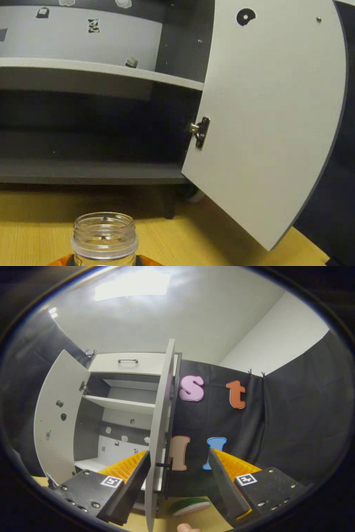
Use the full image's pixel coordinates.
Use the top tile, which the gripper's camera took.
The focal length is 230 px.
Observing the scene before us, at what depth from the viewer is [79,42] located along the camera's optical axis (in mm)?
495

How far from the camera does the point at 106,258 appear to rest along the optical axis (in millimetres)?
105

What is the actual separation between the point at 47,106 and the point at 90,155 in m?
0.209

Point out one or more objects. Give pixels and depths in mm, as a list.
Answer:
- cabinet [69,84]: 480 mm

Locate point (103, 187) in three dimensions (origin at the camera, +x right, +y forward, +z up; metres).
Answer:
(-0.168, 0.480, -0.143)

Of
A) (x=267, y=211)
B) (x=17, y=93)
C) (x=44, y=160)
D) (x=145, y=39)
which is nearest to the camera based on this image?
(x=267, y=211)

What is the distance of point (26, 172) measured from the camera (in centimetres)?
27.4

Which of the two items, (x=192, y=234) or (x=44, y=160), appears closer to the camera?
(x=44, y=160)

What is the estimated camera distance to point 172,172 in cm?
40.2

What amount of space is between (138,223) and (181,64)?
398mm

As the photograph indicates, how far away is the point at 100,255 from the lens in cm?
10.4

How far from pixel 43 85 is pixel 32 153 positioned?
214mm

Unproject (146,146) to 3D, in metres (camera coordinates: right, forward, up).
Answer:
(-0.071, 0.510, -0.035)

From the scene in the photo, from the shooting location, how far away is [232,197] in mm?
300

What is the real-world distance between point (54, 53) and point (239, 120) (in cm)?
46.2

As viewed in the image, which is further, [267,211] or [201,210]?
[201,210]

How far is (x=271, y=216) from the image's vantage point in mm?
240

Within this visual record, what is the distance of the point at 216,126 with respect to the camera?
0.350 metres
